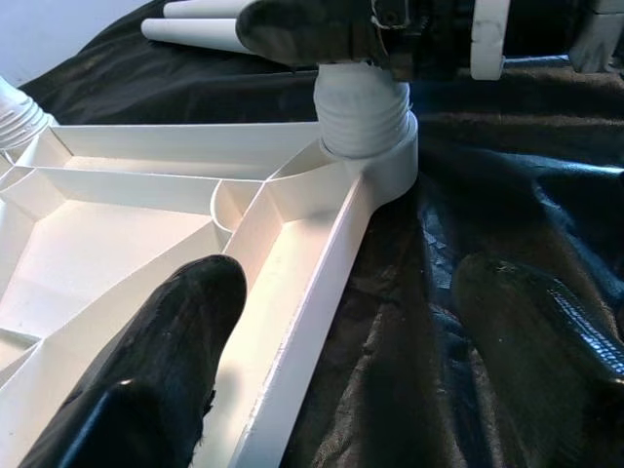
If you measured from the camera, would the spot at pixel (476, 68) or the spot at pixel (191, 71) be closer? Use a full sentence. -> The nearer to the camera, of the spot at pixel (476, 68) and the spot at pixel (191, 71), is the spot at pixel (476, 68).
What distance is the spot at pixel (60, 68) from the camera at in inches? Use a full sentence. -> From the lens, the spot at pixel (60, 68) is about 22.2 in away.
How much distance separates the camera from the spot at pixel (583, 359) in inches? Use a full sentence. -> The camera depth at the spot at pixel (583, 359) is 2.4 in.
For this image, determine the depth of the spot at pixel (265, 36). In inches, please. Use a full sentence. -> Relative to the camera, the spot at pixel (265, 36) sits at a depth of 6.1 in.
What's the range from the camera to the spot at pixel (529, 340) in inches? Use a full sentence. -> The distance from the camera to the spot at pixel (529, 340) is 2.8 in.
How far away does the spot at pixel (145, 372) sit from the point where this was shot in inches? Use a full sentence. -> The camera is separated from the spot at pixel (145, 372) by 2.3 in.
